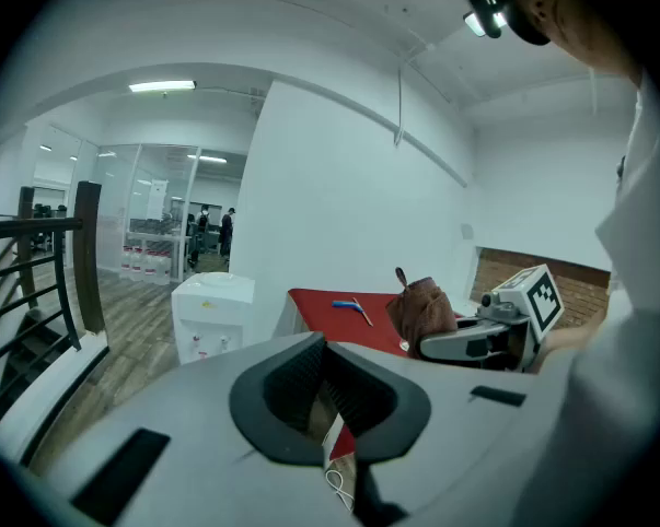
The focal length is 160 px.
Is the camera more than 0.52 metres away from the point at 390,248? yes
What is the distance between the point at 219,130 and the point at 308,109, measured point to point in m? Digits only. 2.281
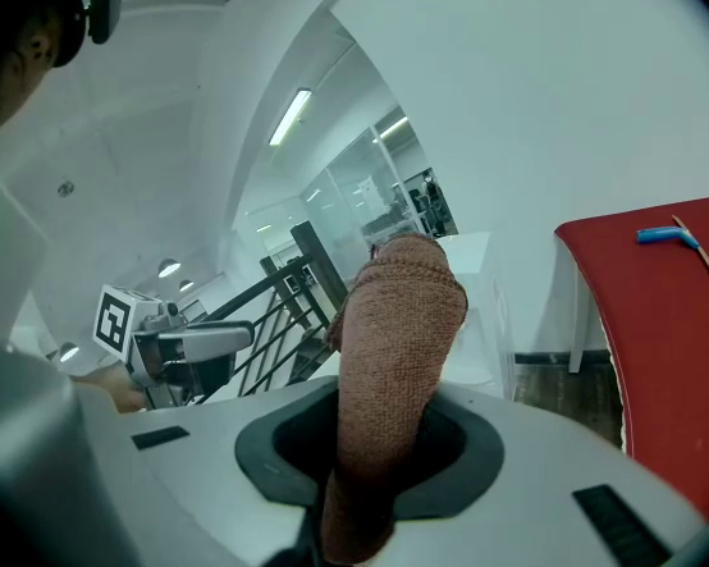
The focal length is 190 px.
Is the camera more than 5 metres away from the point at 379,129? no
What is the distance between the point at 257,243 and the point at 347,218, measured point to point in m? Digits only. 1.816
